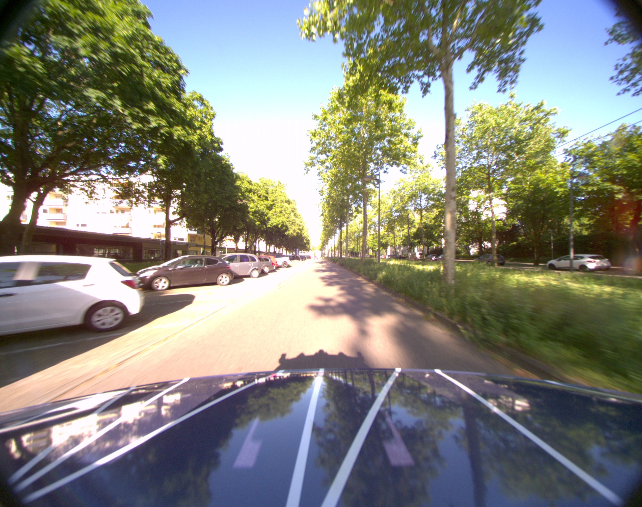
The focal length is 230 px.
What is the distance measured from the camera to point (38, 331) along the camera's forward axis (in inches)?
154

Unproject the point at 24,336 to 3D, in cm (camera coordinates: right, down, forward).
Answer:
(-505, 136, 382)

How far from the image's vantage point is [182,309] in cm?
694

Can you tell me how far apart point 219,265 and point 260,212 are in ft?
85.6

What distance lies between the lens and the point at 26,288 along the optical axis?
12.7 feet

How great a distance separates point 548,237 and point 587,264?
58.9 ft

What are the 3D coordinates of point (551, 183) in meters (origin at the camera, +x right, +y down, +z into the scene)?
(19.85, -6.29, 19.54)

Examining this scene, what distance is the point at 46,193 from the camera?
51.7 feet

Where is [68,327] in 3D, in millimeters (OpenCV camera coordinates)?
(-4670, 1304, 4142)

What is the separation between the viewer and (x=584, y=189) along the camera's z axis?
17307 mm

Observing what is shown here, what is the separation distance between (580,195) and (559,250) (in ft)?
51.8

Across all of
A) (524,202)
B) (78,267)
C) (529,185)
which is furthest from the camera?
(524,202)

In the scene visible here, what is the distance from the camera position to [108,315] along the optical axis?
4482 mm

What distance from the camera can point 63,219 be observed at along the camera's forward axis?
152 ft

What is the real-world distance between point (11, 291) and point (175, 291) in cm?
557

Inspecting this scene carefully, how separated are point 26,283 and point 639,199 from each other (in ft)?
96.9

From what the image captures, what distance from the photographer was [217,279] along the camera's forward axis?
1081cm

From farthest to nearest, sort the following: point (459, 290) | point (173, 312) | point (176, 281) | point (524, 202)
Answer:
point (524, 202), point (176, 281), point (173, 312), point (459, 290)

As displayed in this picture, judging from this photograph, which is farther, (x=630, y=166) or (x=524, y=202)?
(x=524, y=202)

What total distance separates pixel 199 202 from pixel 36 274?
12111 millimetres

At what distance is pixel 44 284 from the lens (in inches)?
185

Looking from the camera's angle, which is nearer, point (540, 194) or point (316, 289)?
point (316, 289)
